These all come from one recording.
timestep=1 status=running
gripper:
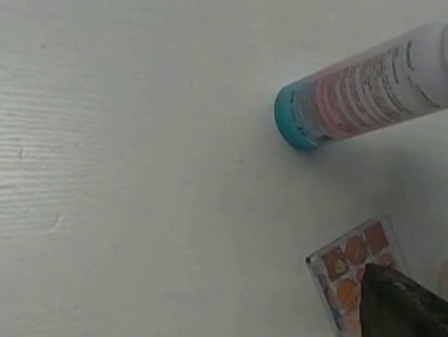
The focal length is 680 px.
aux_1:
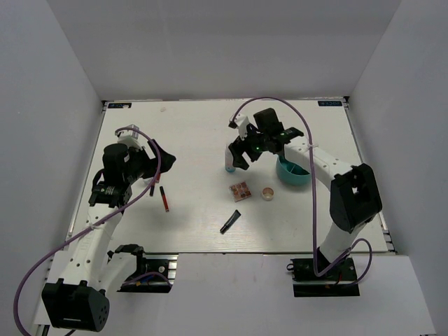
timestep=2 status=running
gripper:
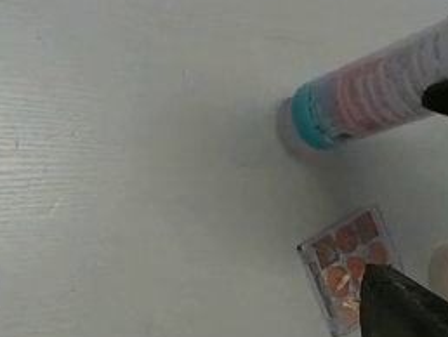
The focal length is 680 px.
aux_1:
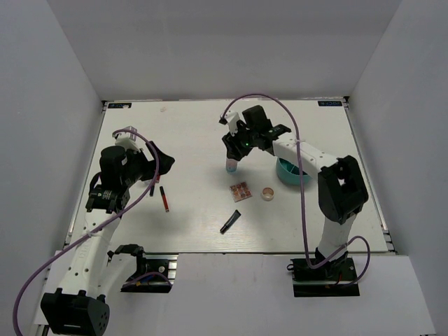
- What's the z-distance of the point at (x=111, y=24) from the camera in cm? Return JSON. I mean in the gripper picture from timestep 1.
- {"value_cm": 38.2}
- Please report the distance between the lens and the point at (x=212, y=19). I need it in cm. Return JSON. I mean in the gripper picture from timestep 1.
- {"value_cm": 42.1}
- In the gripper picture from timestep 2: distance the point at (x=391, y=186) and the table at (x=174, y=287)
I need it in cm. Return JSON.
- {"value_cm": 19.2}
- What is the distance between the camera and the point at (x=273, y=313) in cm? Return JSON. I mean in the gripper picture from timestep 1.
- {"value_cm": 40.8}
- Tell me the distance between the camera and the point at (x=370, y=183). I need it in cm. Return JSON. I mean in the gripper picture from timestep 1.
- {"value_cm": 47.0}
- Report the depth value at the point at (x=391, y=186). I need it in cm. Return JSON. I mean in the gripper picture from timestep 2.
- {"value_cm": 49.4}
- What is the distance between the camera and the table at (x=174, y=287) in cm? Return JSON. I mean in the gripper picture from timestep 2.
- {"value_cm": 38.4}
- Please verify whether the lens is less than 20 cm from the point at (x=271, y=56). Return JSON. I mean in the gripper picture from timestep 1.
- {"value": false}
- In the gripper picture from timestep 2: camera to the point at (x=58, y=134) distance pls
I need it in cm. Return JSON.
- {"value_cm": 36.4}
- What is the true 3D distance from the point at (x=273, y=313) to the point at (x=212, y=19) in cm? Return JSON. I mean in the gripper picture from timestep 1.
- {"value_cm": 18.2}
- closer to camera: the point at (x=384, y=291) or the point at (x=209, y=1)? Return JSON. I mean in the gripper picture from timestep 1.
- {"value": "point at (x=384, y=291)"}
